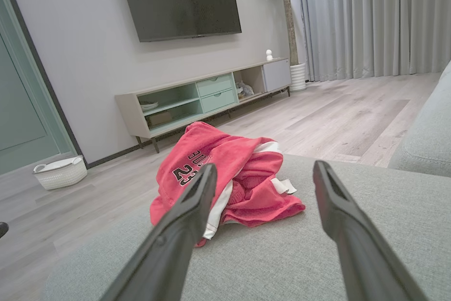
<question>Is the white basket more than 0.34 feet in width? Answer yes or no.</question>
<answer>Yes.</answer>
<question>Figure out whether the TV cabinet or the white basket is nearer the camera.</question>
<answer>white basket</answer>
<question>What's the spatial distance between the white basket and the TV cabinet, in feet? Digits only.</question>
<answer>4.0</answer>
